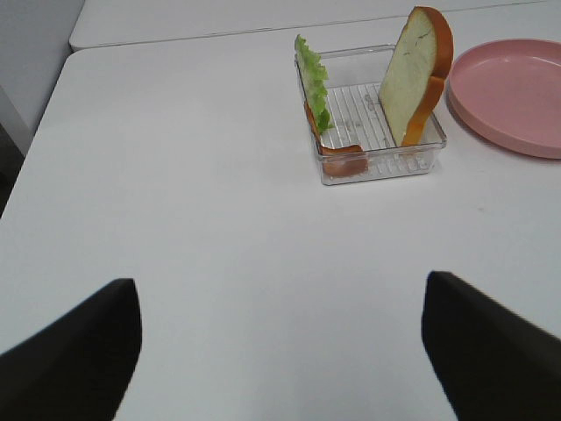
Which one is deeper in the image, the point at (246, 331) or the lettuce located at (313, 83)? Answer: The lettuce located at (313, 83).
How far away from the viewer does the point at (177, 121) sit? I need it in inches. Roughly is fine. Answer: Approx. 22 inches.
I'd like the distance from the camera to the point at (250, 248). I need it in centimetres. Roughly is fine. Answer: Approx. 43 centimetres.
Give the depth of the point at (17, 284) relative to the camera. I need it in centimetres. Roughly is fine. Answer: Approx. 41 centimetres.
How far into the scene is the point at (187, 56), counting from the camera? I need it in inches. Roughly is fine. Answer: Approx. 26 inches.
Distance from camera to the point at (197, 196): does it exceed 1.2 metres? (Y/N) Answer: N.
